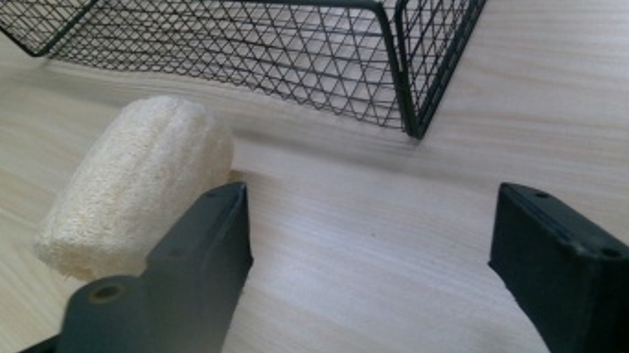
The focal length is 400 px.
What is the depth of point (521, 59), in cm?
20.6
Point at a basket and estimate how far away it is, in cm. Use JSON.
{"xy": [300, 50], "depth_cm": 24.0}
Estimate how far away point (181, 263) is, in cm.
6.7
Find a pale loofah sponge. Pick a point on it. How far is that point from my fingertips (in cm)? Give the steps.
Where the fingertips would meet: pixel (367, 206), depth ≈ 11.2 cm
Pale loofah sponge: pixel (159, 159), depth ≈ 16.4 cm
Ahead = object depth - fingertip depth = 16.4 - 11.2 = 5.2 cm
Right of the fingertips ≈ -8.1 cm
Down from the fingertips ≈ -1.7 cm
Total distance = √(ahead² + right² + down²) = √(5.2² + (-8.1)² + (-1.7)²) = 9.8 cm
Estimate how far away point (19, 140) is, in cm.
30.5
